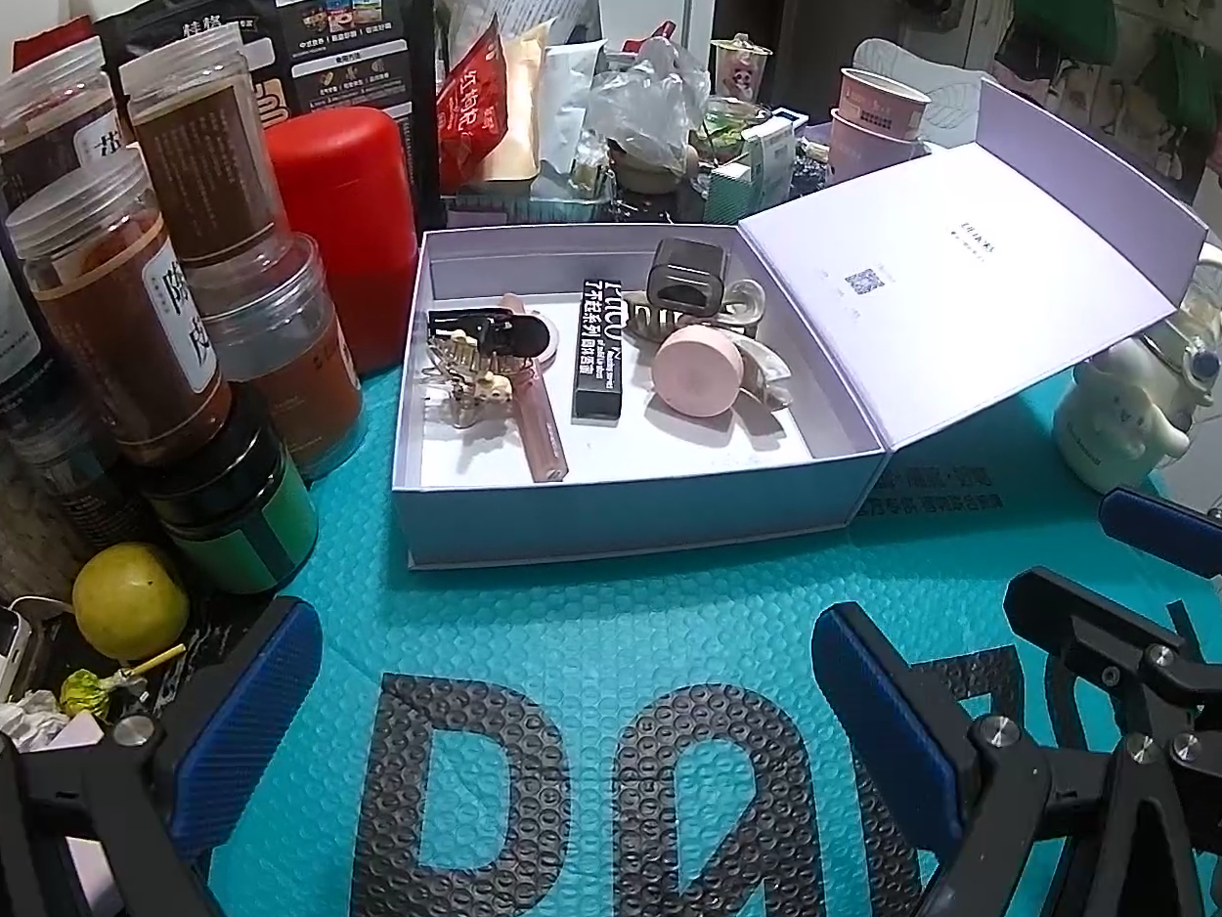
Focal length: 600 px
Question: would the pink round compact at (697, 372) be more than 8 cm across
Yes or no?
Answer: No.

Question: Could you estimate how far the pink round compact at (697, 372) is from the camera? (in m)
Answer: Approximately 0.32 m.

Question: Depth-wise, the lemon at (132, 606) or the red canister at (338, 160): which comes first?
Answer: The lemon.

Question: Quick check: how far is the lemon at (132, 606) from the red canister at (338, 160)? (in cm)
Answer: Approximately 24 cm.

